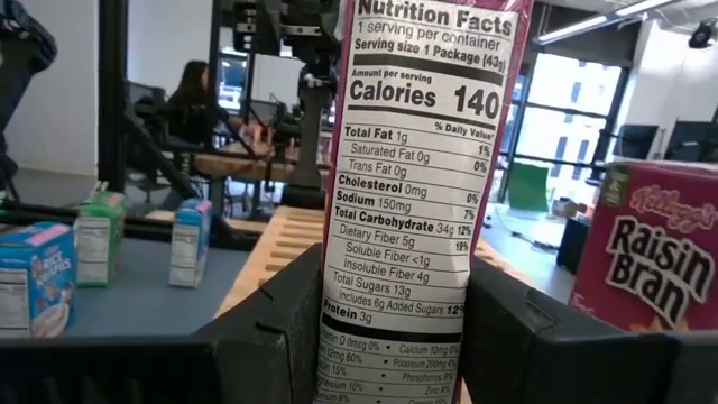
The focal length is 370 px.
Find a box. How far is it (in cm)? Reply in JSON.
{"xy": [336, 326], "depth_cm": 8.1}
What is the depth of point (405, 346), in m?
0.08
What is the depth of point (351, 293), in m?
0.08
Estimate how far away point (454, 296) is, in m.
0.08
